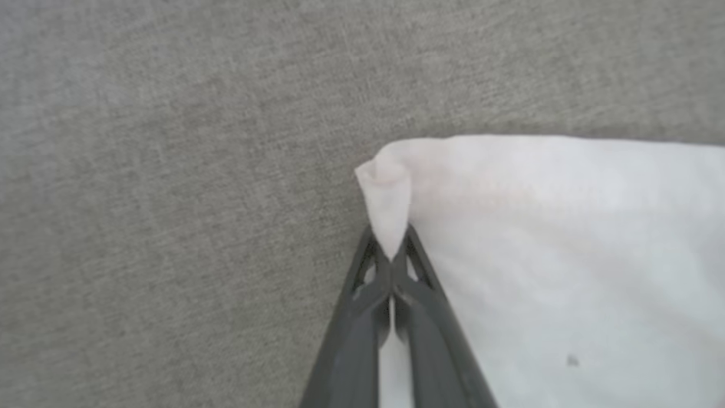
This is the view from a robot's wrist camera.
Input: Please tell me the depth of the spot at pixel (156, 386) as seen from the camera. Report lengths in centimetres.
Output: Close to 10.8 cm.
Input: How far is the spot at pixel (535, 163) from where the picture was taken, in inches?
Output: The camera is 3.6 in from the spot at pixel (535, 163).
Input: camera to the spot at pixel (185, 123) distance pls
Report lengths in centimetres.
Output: It's roughly 10.5 cm from the lens.
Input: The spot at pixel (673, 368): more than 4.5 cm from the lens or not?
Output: Yes
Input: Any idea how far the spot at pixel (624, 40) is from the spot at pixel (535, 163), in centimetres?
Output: Roughly 5.0 cm in a straight line.
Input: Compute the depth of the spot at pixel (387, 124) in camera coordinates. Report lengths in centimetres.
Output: Depth: 10.3 cm.
